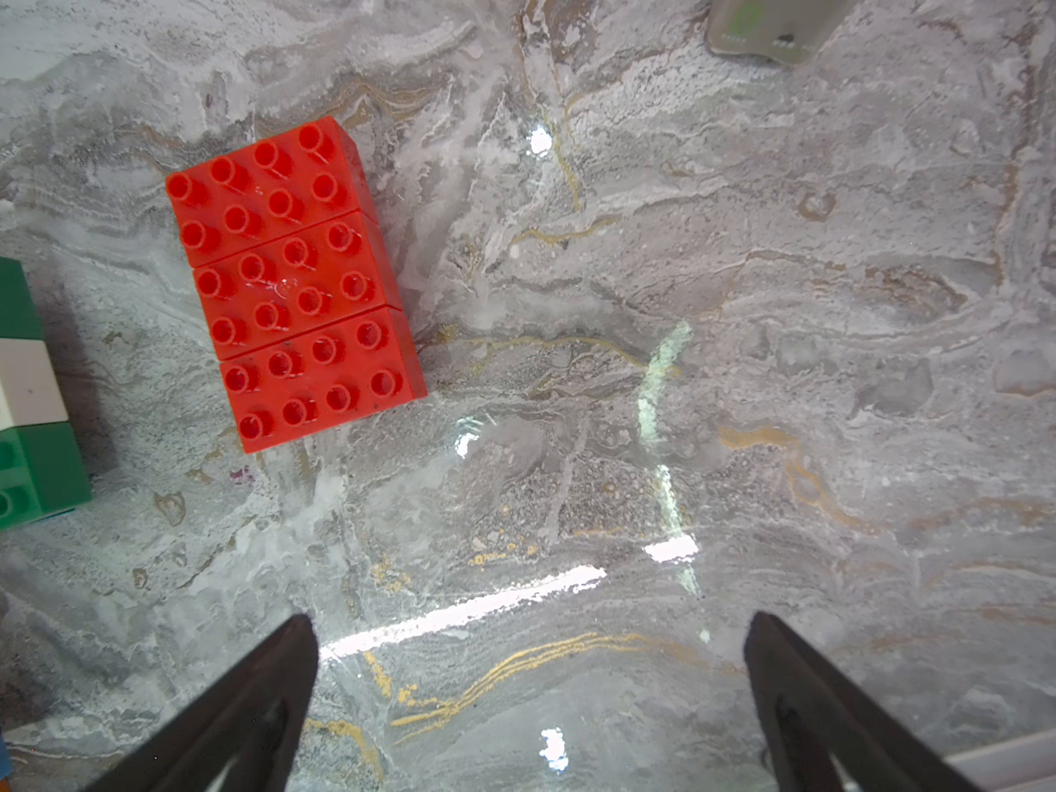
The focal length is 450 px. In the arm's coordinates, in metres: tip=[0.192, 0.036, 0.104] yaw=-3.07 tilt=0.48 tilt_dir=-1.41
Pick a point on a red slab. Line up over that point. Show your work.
Red slab: pixel (344, 372)
Going straight down, the gripper lands at: (540, 517)
Error right in the image ≈ -0.068 m
Error up in the image ≈ 0.056 m
Image right, in the arm's axes = (cos(yaw), sin(yaw)) = (cos(-3.07), sin(-3.07)) = (-0.997, -0.072)
Image up, in the arm's axes = (-sin(yaw), cos(yaw)) = (0.072, -0.997)
Move = error right * image right + error up * image up = -0.068 * (-0.997, -0.072) + 0.056 * (0.072, -0.997) = (0.072, -0.051) m
New position = tip + move = (0.192, 0.036) + (0.072, -0.051) = (0.264, -0.015) m
Distance to move = sqrt(0.072^2 + (-0.051)^2) = 0.088 m
Lined up to begin with (within 0.02 m)? 0.088 >= 0.02, so no
